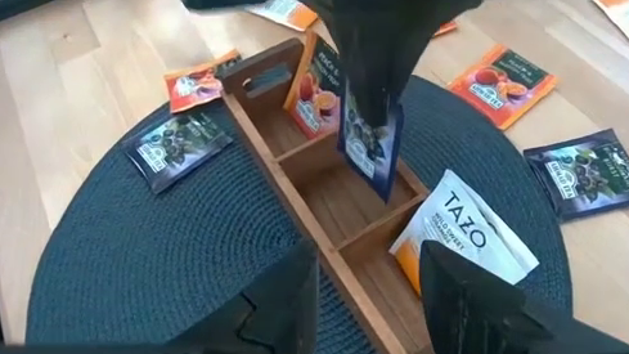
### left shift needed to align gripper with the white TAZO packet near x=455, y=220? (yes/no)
No.

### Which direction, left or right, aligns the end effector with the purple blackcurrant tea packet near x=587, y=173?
Right.

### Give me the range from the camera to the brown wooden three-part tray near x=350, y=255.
274 millimetres.

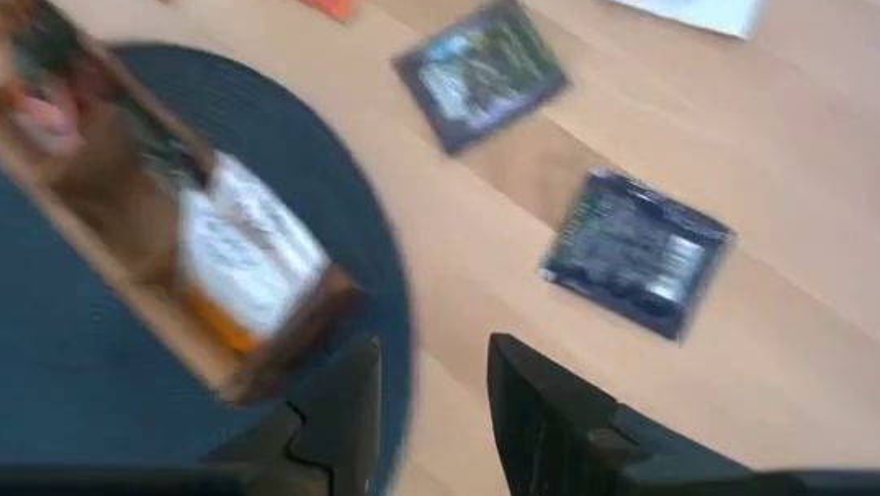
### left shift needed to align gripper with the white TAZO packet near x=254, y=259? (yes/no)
Yes.

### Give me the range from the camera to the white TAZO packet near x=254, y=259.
239 millimetres.

